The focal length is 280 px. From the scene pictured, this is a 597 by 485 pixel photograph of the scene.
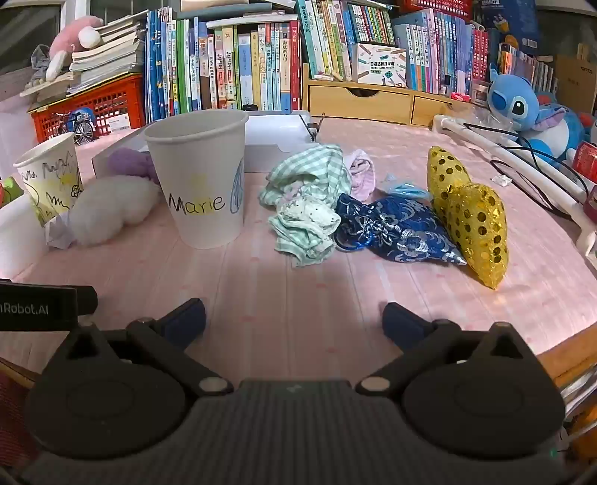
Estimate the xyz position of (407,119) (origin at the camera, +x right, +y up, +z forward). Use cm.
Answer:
(25.8, 27.4, 56.5)

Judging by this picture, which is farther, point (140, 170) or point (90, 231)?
point (140, 170)

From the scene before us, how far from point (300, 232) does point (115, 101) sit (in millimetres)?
605

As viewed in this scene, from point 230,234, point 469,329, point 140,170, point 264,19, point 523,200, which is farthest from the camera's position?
point 264,19

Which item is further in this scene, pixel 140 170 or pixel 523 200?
pixel 523 200

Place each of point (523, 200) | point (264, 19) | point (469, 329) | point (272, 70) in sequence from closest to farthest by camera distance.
point (469, 329) → point (523, 200) → point (264, 19) → point (272, 70)

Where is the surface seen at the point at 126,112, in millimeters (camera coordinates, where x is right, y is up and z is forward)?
(-385, 287, 500)

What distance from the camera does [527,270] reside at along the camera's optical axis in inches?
6.98

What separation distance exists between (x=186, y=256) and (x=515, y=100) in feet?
2.118

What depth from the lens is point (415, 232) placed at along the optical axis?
17.3cm

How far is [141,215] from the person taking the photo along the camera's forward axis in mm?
213

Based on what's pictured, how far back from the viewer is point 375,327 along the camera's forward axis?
0.145m

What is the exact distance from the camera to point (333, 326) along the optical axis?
0.147 metres

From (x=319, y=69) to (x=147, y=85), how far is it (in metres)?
0.398

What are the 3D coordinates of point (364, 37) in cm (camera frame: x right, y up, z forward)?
(16.3, 47.5, 52.0)

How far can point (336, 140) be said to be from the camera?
1.388 feet

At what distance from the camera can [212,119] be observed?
19.6 centimetres

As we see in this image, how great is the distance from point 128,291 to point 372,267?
0.548 feet

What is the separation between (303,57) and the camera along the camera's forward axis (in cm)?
53.2

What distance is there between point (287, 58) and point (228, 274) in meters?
0.546

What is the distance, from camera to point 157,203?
25.0 centimetres

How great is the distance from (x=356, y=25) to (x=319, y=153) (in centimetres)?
56.0

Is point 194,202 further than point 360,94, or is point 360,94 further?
point 360,94
